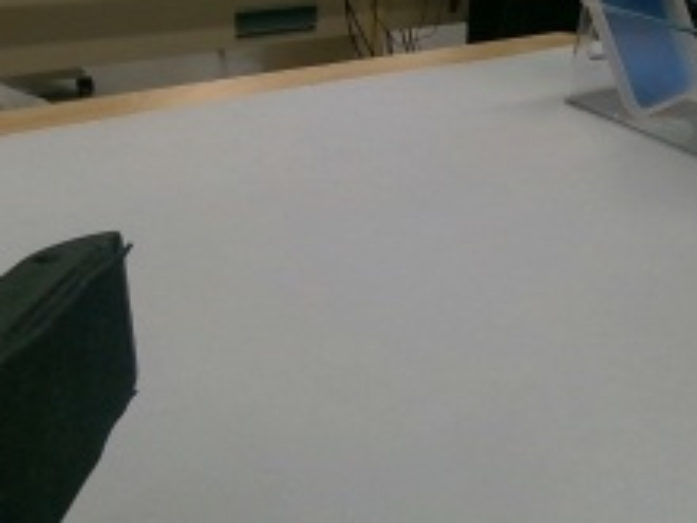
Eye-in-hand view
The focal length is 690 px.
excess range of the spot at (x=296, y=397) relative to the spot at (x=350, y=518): 4 centimetres
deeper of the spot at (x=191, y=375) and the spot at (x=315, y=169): the spot at (x=315, y=169)
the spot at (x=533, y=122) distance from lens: 45 centimetres
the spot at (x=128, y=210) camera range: 32 centimetres
